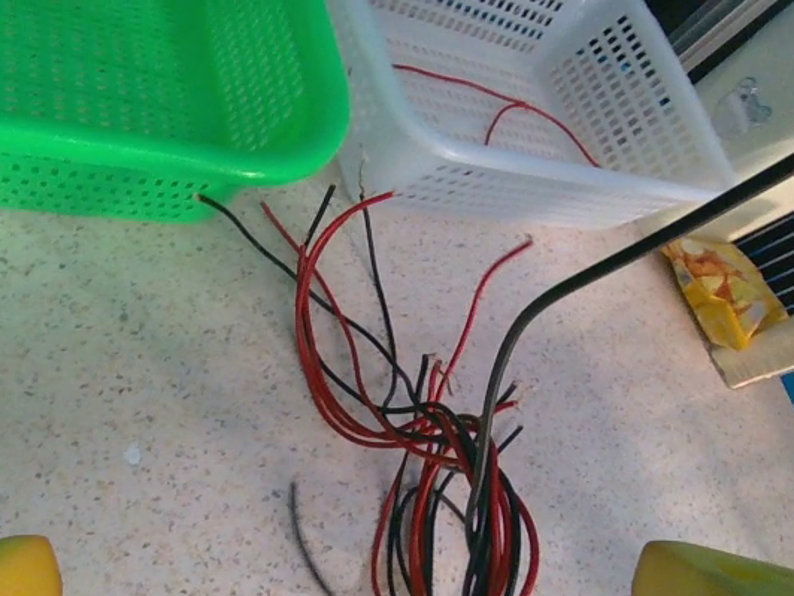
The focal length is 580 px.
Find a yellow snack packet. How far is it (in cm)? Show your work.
Position in the image: (729, 295)
Edge pixels: (691, 306), (752, 264)
Size in pixels = sqrt((752 - 691)^2 + (306 - 264)^2) = 74 px
Real size ≈ 6.8 cm
Depth = focal length * real size / size in pixels = 580 * 6.8 / 74 = 53.3 cm
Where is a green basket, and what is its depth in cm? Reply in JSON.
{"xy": [105, 108], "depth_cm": 32.9}
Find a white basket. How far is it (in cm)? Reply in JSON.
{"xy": [596, 63], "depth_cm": 53.7}
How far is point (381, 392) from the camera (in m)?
0.350
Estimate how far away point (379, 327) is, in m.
0.369
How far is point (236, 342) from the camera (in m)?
0.317
